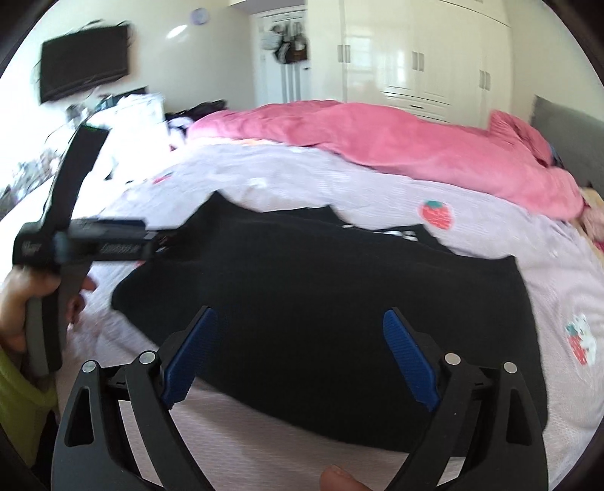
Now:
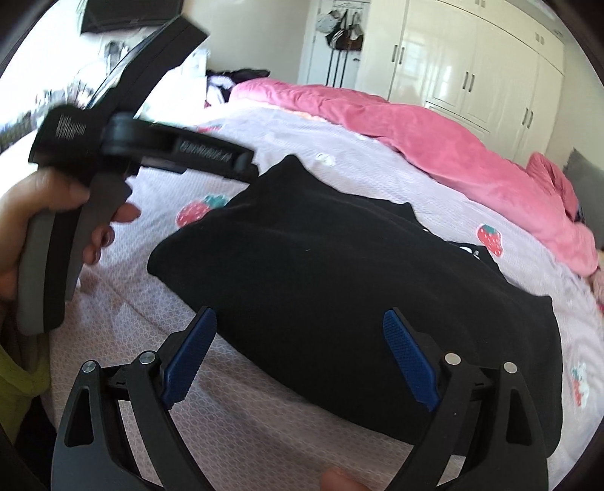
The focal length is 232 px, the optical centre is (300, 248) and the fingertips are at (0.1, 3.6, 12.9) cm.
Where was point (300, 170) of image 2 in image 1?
[225, 203]
